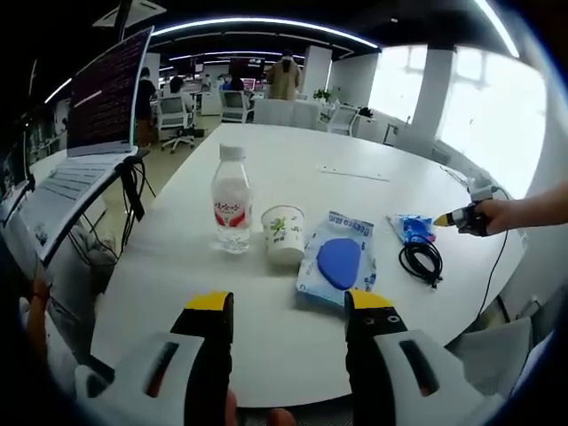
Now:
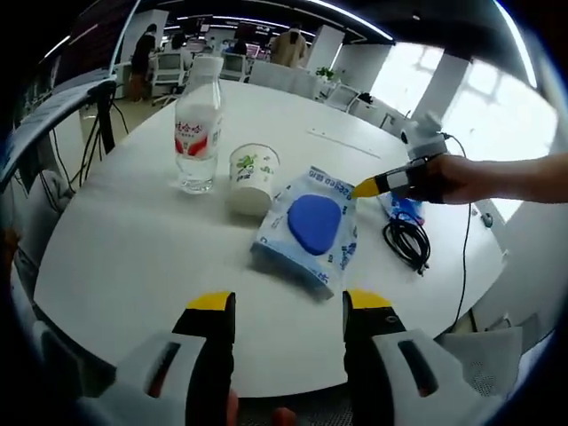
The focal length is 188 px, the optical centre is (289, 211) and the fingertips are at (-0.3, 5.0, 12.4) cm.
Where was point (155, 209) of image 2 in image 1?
[205, 271]
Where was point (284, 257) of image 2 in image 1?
[320, 298]
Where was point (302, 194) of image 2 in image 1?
[326, 240]
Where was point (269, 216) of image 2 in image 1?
[303, 265]
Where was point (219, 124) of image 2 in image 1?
[252, 199]
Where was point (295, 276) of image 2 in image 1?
[331, 311]
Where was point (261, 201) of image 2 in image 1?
[296, 256]
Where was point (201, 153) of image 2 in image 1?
[240, 225]
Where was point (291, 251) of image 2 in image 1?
[325, 291]
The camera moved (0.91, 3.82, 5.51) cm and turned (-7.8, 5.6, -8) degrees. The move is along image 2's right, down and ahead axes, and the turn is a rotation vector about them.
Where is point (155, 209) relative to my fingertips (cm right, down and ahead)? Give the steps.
Match in image 1: (205, 271)
Lens distortion: too large to triangulate
Estimated depth ≈ 19.4 cm
Right of the camera ≈ -16.9 cm
Down from the camera ≈ -0.2 cm
From the fingertips = (right, down, depth) - fingertips = (-16.9, -0.2, 19.4) - (-0.3, 5.0, 12.4) = (-16.6, -5.2, 7.0) cm
Is that point where the fingertips would close? no
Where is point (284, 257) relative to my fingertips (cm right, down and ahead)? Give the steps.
Match in image 1: (320, 298)
Lens distortion: too large to triangulate
Estimated depth ≈ 18.5 cm
Right of the camera ≈ -0.5 cm
Down from the camera ≈ 4.7 cm
From the fingertips = (right, down, depth) - fingertips = (-0.5, 4.7, 18.5) - (-0.3, 5.0, 12.4) = (-0.2, -0.3, 6.1) cm
Is that point where the fingertips would close? no
